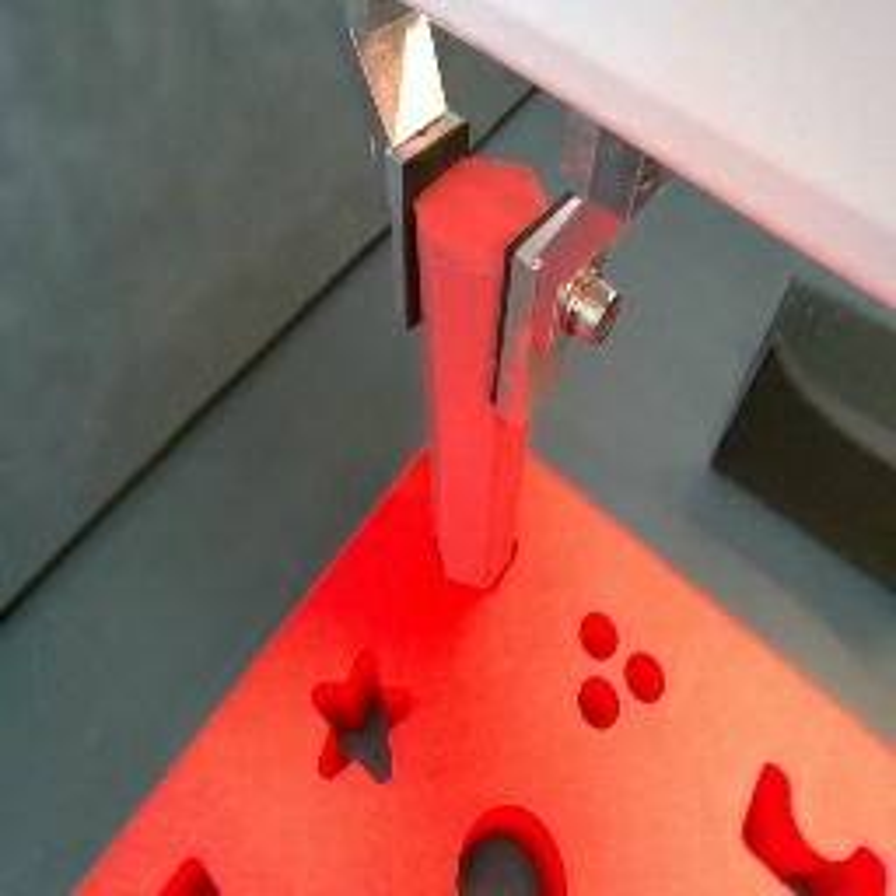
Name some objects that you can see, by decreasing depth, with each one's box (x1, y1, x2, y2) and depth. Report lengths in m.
black block: [714, 280, 896, 588], 0.257 m
red shape sorter board: [80, 455, 896, 896], 0.214 m

